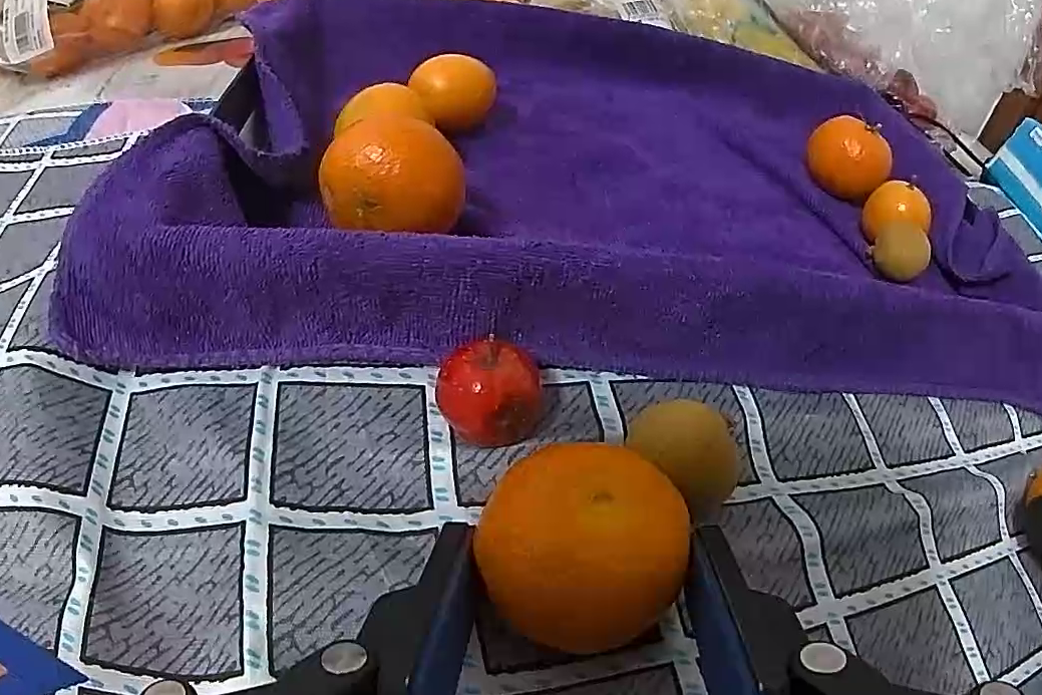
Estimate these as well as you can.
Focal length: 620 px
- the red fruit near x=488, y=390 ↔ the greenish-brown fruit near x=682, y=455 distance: 4 centimeters.
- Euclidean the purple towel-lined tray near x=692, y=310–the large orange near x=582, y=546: 8 centimeters.
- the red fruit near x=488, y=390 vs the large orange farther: The red fruit.
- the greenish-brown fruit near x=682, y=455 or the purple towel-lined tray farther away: The purple towel-lined tray.
